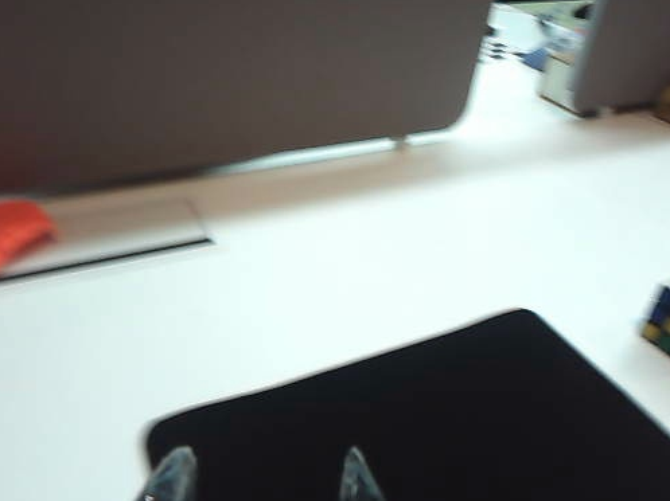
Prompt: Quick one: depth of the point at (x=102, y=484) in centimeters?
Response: 40.3

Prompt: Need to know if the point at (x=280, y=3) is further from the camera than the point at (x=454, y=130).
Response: no

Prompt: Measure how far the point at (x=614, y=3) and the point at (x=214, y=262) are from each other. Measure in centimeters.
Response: 70.3

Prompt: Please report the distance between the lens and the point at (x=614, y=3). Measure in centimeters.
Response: 88.8

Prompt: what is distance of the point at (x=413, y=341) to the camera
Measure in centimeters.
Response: 54.0

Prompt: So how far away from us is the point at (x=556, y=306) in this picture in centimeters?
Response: 60.0

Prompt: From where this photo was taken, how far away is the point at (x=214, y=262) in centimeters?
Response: 60.8

